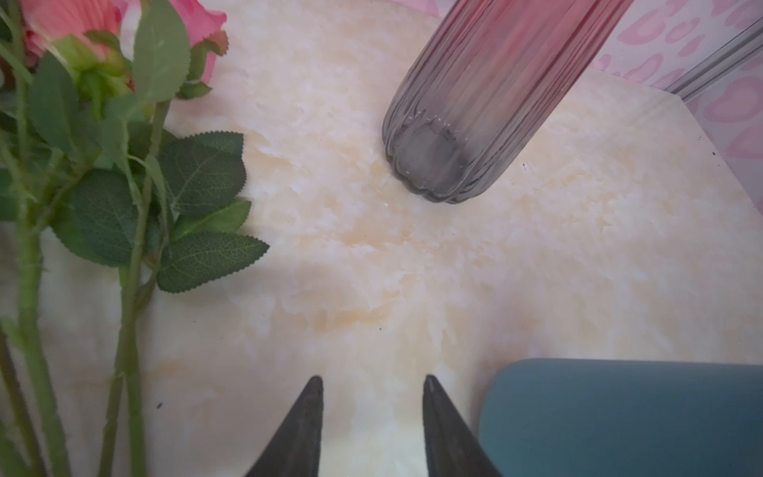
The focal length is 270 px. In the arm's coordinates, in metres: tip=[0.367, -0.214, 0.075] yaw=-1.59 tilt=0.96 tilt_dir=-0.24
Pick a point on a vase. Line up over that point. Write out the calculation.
Vase: at (507, 53)
Going straight down, the gripper lands at: (333, 389)
Error right in the picture ≈ 0.056 m
Error up in the picture ≈ 0.136 m
Picture right, in the arm's axes = (cos(yaw), sin(yaw)) = (cos(-1.59), sin(-1.59)) = (-0.019, -1.000)
Picture up, in the arm's axes = (-sin(yaw), cos(yaw)) = (1.000, -0.019)
Move = error right × picture right + error up × picture up = 0.056 × (-0.019, -1.000) + 0.136 × (1.000, -0.019) = (0.135, -0.059) m
Goal = tip + move = (0.367, -0.214) + (0.135, -0.059) = (0.502, -0.273) m
Distance to move = √(0.135² + (-0.059)²) = 0.147 m
Already lined up (within 0.02 m)? 0.147 ≥ 0.02, so no
